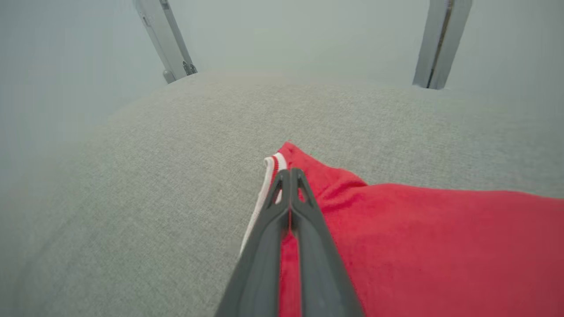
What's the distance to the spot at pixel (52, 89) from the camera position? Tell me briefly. Close to 71.1 cm.
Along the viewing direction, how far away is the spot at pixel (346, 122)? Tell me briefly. Looks like 25.2 cm.
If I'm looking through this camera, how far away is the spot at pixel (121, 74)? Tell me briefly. 88.0 cm or so.
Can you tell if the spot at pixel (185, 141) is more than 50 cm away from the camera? Nope
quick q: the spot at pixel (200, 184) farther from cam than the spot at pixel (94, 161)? Nope
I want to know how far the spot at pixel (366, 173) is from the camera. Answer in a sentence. The camera is 19.1 cm from the spot at pixel (366, 173).
